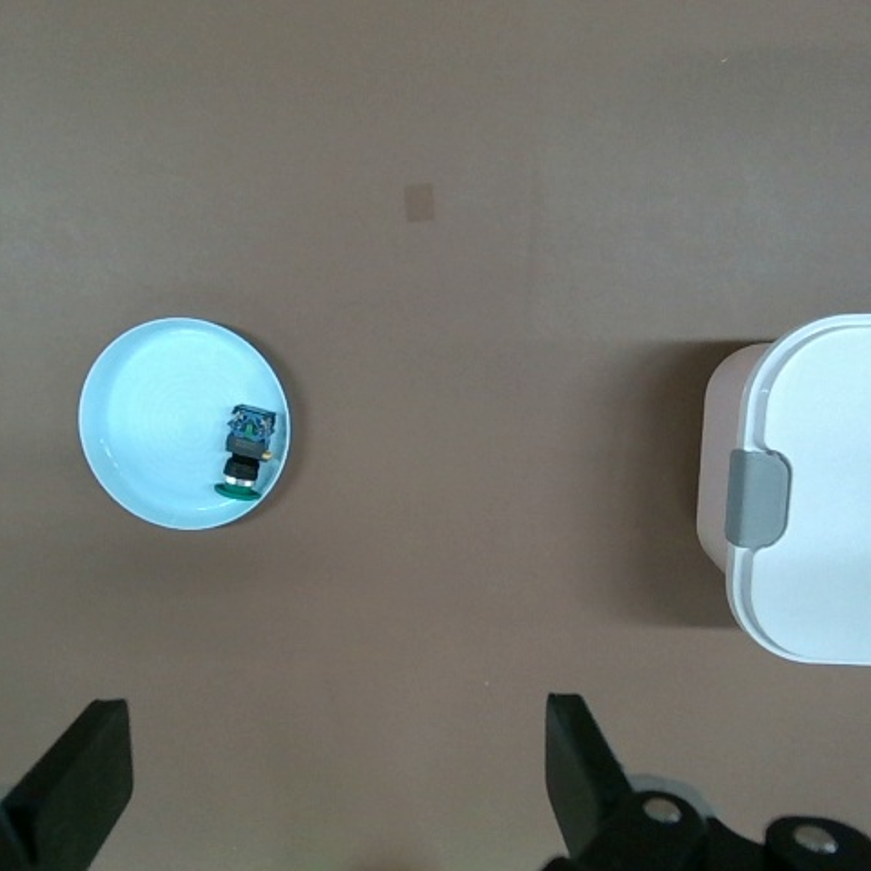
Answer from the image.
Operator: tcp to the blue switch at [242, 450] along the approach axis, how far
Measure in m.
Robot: 0.429 metres
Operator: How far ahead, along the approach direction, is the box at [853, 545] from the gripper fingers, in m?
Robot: 0.292 metres
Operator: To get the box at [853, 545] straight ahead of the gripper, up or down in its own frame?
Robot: Down
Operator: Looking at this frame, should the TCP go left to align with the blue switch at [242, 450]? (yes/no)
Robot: Yes
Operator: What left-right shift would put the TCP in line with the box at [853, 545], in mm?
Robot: Right by 316 millimetres
